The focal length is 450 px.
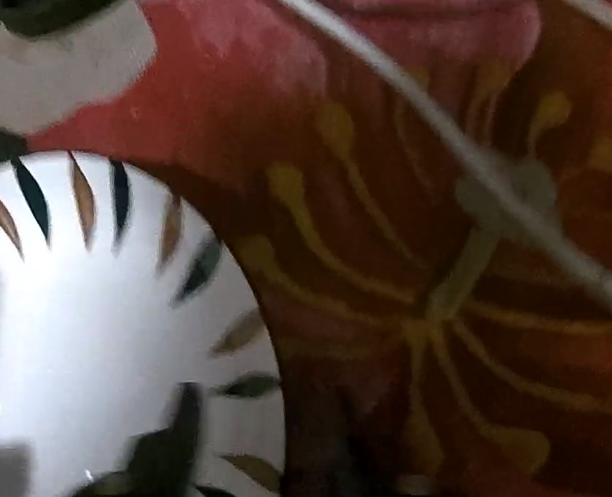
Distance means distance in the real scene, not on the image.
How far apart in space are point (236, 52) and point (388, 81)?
0.071 metres

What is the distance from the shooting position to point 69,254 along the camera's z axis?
0.539 ft

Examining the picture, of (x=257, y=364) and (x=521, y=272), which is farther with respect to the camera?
(x=521, y=272)

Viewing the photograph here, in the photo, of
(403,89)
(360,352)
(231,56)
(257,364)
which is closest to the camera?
(257,364)

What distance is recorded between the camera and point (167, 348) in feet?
0.505

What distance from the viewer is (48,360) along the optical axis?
6.22 inches

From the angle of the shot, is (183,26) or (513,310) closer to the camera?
(513,310)

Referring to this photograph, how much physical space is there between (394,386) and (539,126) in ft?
0.421

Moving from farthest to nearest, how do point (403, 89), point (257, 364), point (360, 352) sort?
point (403, 89), point (360, 352), point (257, 364)

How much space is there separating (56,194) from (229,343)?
0.092 metres

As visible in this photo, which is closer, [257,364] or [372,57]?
[257,364]

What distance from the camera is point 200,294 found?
5.87 inches

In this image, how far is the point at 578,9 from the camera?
19.4 cm

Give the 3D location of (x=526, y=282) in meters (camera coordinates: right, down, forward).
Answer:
(0.084, 0.011, 0.156)

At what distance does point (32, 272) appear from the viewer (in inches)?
6.49

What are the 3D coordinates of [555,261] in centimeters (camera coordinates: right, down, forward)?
(9.9, 0.3, 15.8)

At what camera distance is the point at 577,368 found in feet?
0.475

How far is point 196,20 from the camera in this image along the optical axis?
204 mm

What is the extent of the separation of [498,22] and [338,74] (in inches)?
3.62

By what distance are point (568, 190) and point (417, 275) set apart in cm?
8.0

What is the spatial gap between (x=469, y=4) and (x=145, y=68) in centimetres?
16.5

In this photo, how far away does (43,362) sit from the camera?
15.8 centimetres

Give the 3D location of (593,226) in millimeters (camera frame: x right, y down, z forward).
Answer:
(121, -12, 162)
